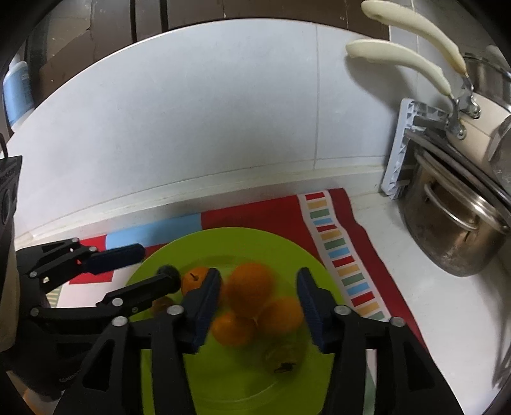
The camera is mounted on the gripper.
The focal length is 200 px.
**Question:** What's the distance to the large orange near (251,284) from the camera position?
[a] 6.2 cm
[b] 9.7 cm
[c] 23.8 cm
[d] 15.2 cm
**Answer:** [d] 15.2 cm

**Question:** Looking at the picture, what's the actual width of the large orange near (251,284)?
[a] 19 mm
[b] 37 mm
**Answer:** [b] 37 mm

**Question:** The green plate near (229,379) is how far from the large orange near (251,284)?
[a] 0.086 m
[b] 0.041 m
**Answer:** [a] 0.086 m

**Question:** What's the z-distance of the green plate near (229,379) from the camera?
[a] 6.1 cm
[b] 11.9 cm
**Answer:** [b] 11.9 cm

